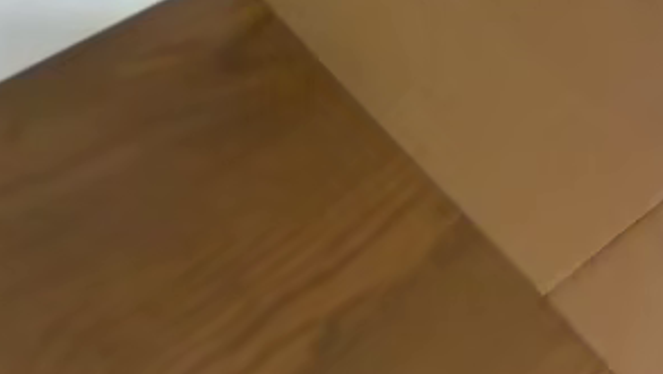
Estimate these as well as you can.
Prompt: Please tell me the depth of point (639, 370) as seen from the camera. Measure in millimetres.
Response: roughly 587 mm

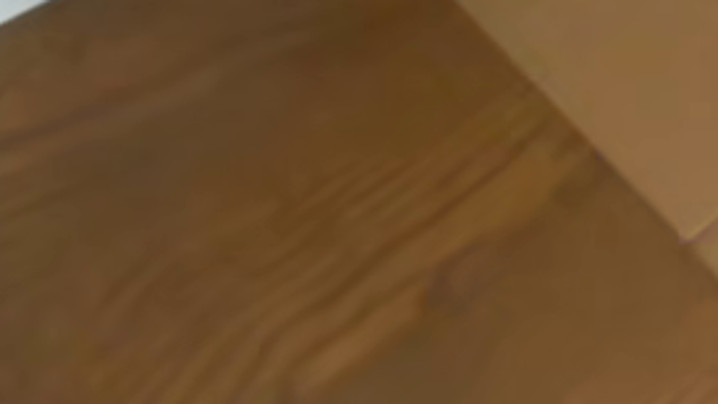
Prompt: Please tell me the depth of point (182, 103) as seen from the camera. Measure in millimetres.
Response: roughly 608 mm

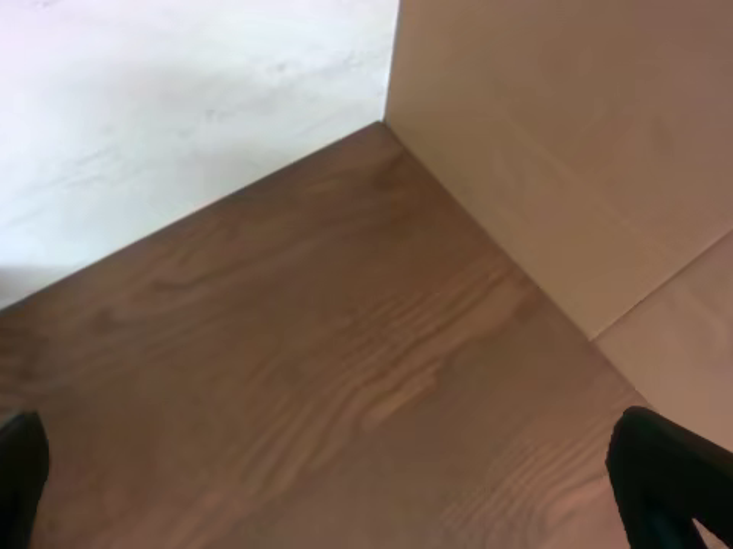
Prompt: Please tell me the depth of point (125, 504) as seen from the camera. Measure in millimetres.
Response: roughly 478 mm

